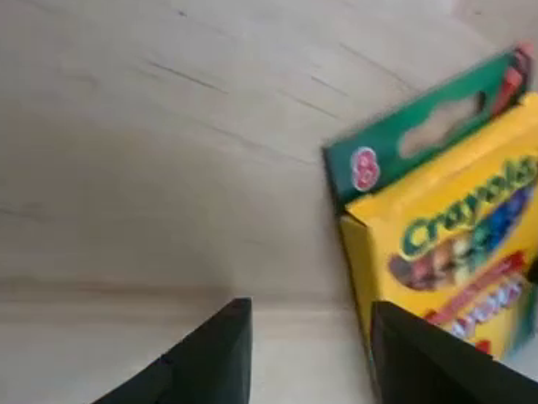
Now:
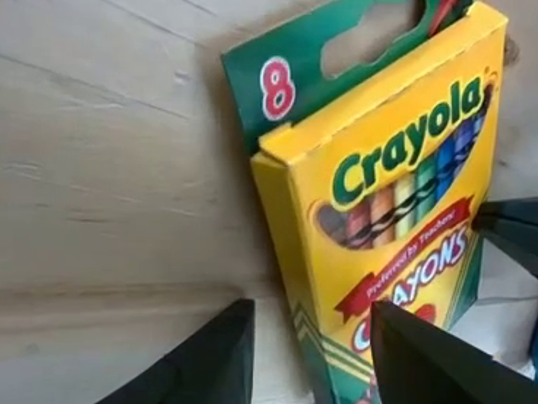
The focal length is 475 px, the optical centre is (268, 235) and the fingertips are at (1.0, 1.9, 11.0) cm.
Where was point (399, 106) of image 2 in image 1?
[459, 180]
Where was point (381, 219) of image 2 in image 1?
[442, 268]
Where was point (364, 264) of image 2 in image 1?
[427, 302]
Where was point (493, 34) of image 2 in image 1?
out of view
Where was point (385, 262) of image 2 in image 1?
[445, 302]
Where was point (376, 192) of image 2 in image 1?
[438, 246]
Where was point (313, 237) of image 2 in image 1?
[384, 280]
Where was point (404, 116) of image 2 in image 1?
[463, 188]
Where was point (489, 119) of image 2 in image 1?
out of view
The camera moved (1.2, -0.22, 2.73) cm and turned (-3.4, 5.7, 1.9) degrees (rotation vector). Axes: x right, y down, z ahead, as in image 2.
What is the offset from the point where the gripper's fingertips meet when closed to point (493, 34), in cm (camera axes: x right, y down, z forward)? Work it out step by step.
Match in image 1: out of view, so can't triangulate
Estimated depth ≈ 10.4 cm
Right of the camera = (x − centre x) × depth / focal length = (493 − 268) × 10.4 / 475 = 4.9 cm
Down from the camera = (y − centre y) × depth / focal length = (34 − 235) × 10.4 / 475 = -4.4 cm
Offset = (right, down, depth) − fingertips = (4.9, -4.4, 10.4) − (1.0, 1.9, 11.0) = (3.9, -6.3, -0.6) cm
Would the fingertips close on that exact spot? no
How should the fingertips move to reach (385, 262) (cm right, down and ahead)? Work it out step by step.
Match in image 1: (445, 302)
Lens distortion: small
With the camera's turn undone = (445, 302) rotated by (3.4, -5.7, -1.9) degrees = (394, 267)
Parallax in x = 394 − 385 = 9 px, too small to triangulate
Estimated depth ≈ 11.2 cm
Right of the camera = (x − centre x) × depth / focal length = (385 − 268) × 11.2 / 475 = 2.8 cm
Down from the camera = (y − centre y) × depth / focal length = (262 − 235) × 11.2 / 475 = 0.6 cm
Offset = (right, down, depth) − fingertips = (2.8, 0.6, 11.2) − (1.0, 1.9, 11.0) = (1.8, -1.3, 0.2) cm
Would the fingertips close on that exact spot? maybe
